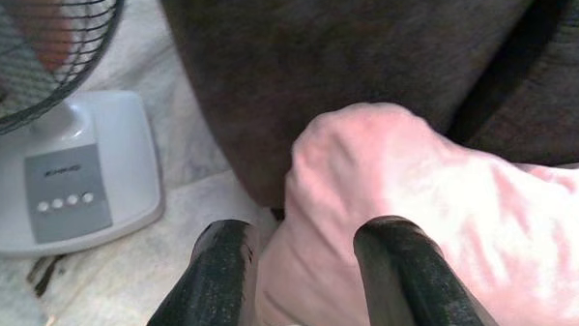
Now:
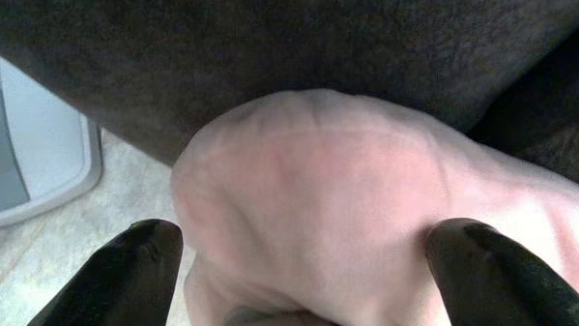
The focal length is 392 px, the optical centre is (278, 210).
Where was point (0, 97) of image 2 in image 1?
[96, 149]
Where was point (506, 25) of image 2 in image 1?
[458, 63]
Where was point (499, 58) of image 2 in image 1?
[456, 82]
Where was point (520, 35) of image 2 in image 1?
[464, 69]
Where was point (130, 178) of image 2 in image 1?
[187, 214]
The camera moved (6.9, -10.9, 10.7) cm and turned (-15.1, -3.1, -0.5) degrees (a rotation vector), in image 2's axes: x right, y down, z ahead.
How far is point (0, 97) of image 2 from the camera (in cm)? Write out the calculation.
Same point in image 1: (96, 149)
Lens distortion: small
Without the rotation = (96, 149) rotated by (15.1, 3.1, 0.5) degrees = (109, 37)
Shift in x = 109 − 0 = 109 px
Pixels from centre = 109 − 278 = -169 px
Depth = (focal length × move right − pixels from centre × move ahead) ÷ shift = (392 × 6.9 − (-169) × 10.7) ÷ 109 = (2704.8 − (-1808.3)) ÷ 109 = 4513.1 ÷ 109 = 41.4 cm
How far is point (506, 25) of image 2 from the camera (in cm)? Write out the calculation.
Same point in image 1: (458, 63)
Lens distortion: small
Without the rotation = (458, 63) rotated by (15.1, 3.1, 0.5) degrees = (517, -76)
Shift in y = -76 − 25 = -101 px
Pixels from centre = -76 − 210 = -286 px
Depth = (focal length × move down − pixels from centre × move ahead) ÷ shift = (392 × (-10.9) − (-286) × 10.7) ÷ (-101) = (-4272.8 − (-3060.2)) ÷ (-101) = -1212.6 ÷ (-101) = 12.0 cm
